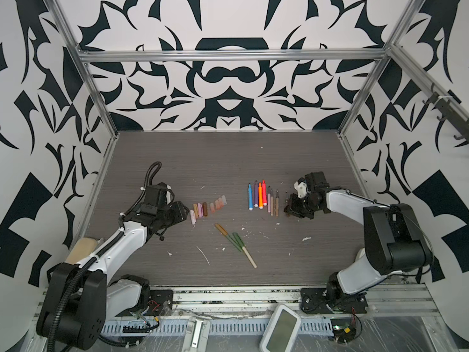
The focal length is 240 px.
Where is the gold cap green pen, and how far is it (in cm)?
(218, 227), 90.7 cm
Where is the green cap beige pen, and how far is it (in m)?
(237, 238), 0.878 m
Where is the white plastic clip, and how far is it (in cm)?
(196, 338), 67.6 cm
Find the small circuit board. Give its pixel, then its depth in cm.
(344, 329), 71.5 cm
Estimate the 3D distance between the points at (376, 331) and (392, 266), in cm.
40.8
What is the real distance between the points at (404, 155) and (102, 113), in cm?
128.7
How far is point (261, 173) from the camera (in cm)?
108.5
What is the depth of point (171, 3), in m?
0.825
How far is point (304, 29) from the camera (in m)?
0.888
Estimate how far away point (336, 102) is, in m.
1.140
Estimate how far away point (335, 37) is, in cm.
91.4
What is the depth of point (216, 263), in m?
0.835
